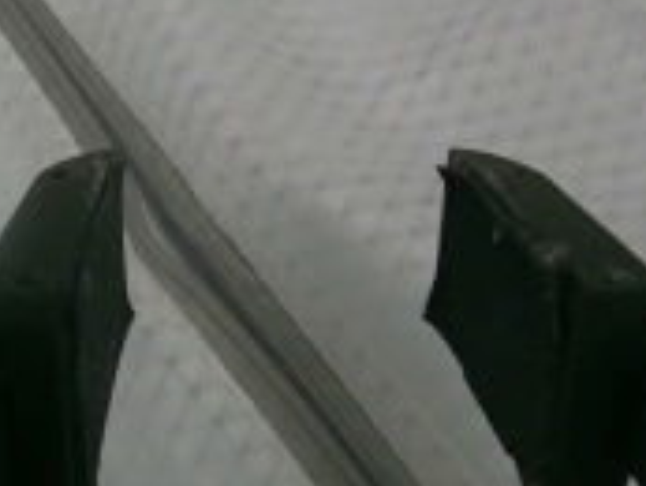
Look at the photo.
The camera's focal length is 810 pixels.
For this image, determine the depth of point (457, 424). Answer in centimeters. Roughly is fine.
15
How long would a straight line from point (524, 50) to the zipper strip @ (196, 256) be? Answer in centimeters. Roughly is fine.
8
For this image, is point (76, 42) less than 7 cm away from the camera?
no
